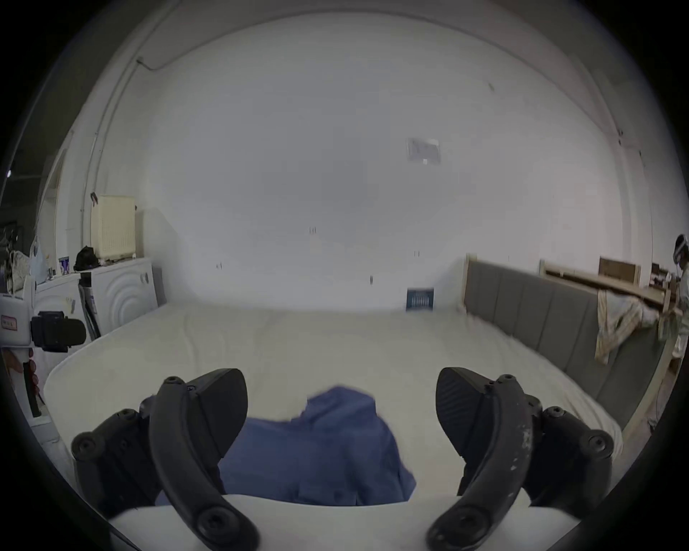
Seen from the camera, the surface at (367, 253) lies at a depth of 1154 mm.
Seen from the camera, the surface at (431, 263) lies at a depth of 1160 mm.
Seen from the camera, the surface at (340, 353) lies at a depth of 700 mm.
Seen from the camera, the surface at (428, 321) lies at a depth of 962 mm.
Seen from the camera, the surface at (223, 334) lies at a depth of 773 mm.
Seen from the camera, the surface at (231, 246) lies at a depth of 1151 mm.
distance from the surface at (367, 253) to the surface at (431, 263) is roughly 400 mm
